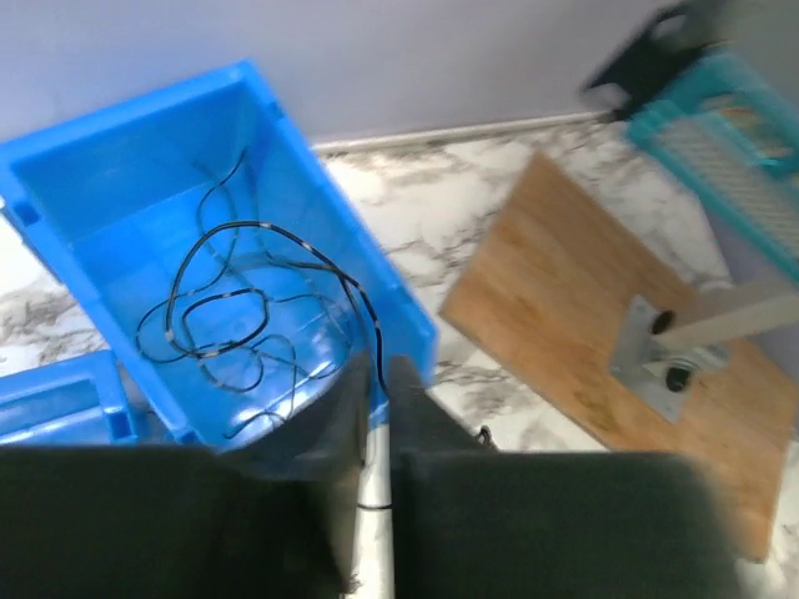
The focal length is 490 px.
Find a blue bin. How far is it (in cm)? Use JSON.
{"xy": [115, 190], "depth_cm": 30.2}
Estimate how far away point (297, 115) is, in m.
0.380
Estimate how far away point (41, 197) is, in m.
0.261
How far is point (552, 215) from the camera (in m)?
0.491
